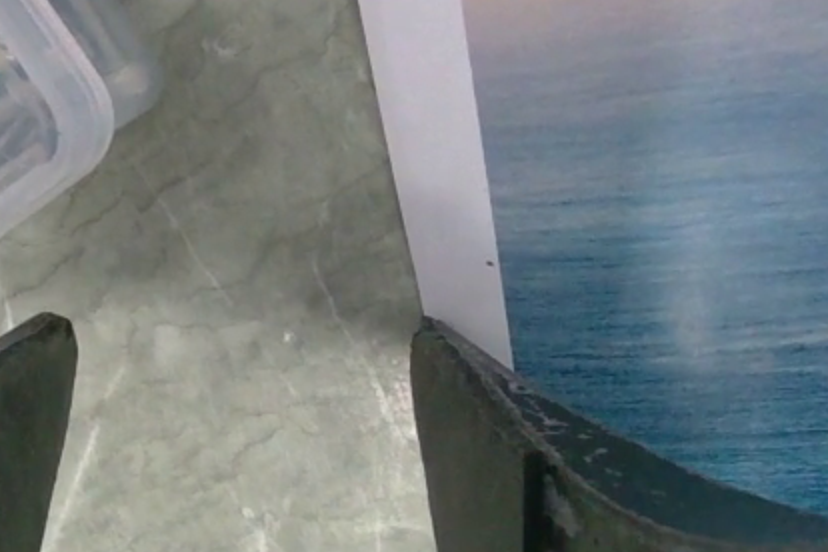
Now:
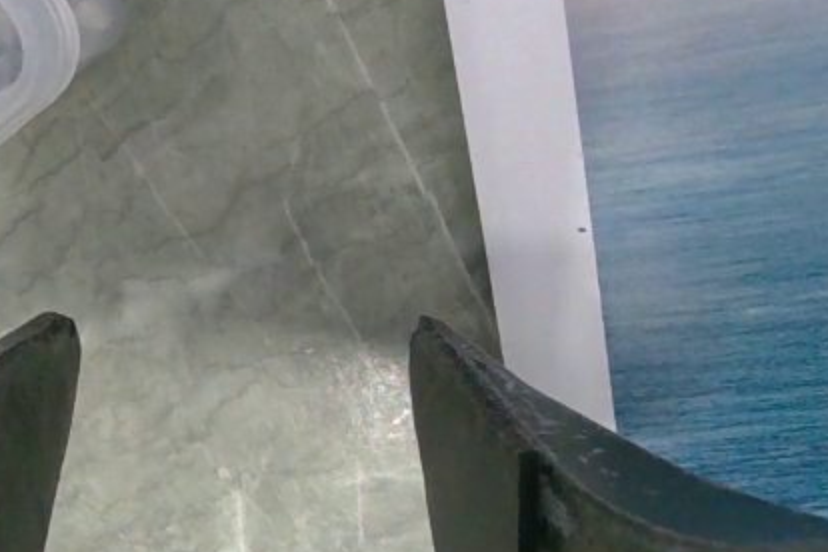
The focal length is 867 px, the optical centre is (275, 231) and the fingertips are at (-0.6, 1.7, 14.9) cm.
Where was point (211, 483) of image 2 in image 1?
[235, 521]
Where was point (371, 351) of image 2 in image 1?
[392, 406]
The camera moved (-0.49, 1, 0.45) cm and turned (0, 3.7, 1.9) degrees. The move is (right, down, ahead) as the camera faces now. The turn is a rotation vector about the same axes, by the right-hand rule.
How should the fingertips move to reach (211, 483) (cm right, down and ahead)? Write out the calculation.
Same point in image 1: (235, 521)
Lens distortion: small
With the camera's turn undone = (235, 521) rotated by (0, -3.7, -1.9) degrees = (188, 524)
Parallax in y = 524 − 483 = 41 px
Pixels from centre = 524 − 231 = 293 px
Depth = (focal length × move down − pixels from centre × move ahead) / parallax = (867 × 1 − 293 × 0.45) / 41 = (867 − 131.85) / 41 = 735.15 / 41 = 17.9 cm
Right of the camera = (x − centre x) × depth / focal length = (211 − 275) × 17.9 / 867 = -1.3 cm
Down from the camera = (y − centre y) × depth / focal length = (483 − 231) × 17.9 / 867 = 5.2 cm
From the fingertips = (right, down, depth) − fingertips = (-1.3, 5.2, 17.9) − (-0.6, 1.7, 14.9) = (-0.7, 3.5, 3.0) cm
Between the fingers? no
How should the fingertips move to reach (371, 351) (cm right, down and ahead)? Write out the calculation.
Same point in image 1: (392, 406)
Lens distortion: small
With the camera's turn undone = (392, 406) rotated by (0, -3.7, -1.9) degrees = (341, 402)
Parallax in y = 402 − 351 = 51 px
Pixels from centre = 402 − 231 = 171 px
Depth = (focal length × move down − pixels from centre × move ahead) / parallax = (867 × 1 − 171 × 0.45) / 51 = (867 − 76.95) / 51 = 790.05 / 51 = 15.5 cm
Right of the camera = (x − centre x) × depth / focal length = (371 − 275) × 15.5 / 867 = 1.7 cm
Down from the camera = (y − centre y) × depth / focal length = (351 − 231) × 15.5 / 867 = 2.1 cm
From the fingertips = (right, down, depth) − fingertips = (1.7, 2.1, 15.5) − (-0.6, 1.7, 14.9) = (2.3, 0.4, 0.6) cm
Between the fingers? maybe
